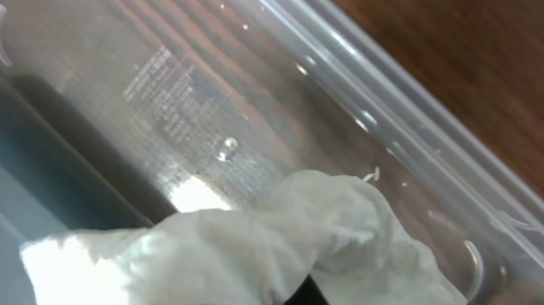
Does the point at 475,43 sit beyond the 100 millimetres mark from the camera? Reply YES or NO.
YES.
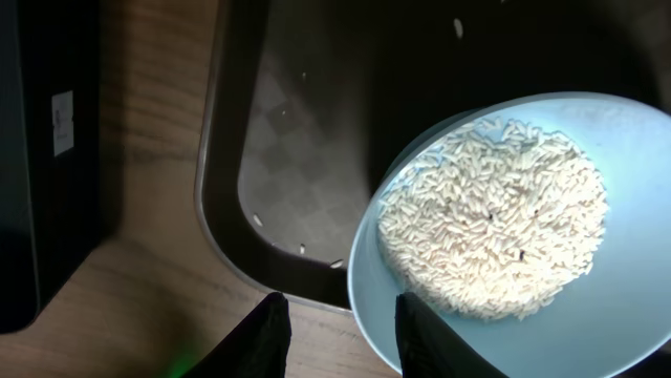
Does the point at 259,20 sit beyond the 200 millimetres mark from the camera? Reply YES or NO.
NO.
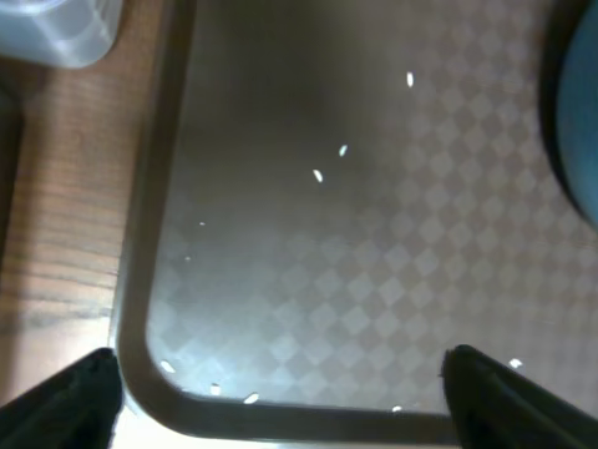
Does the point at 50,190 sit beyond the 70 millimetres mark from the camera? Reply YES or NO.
YES.
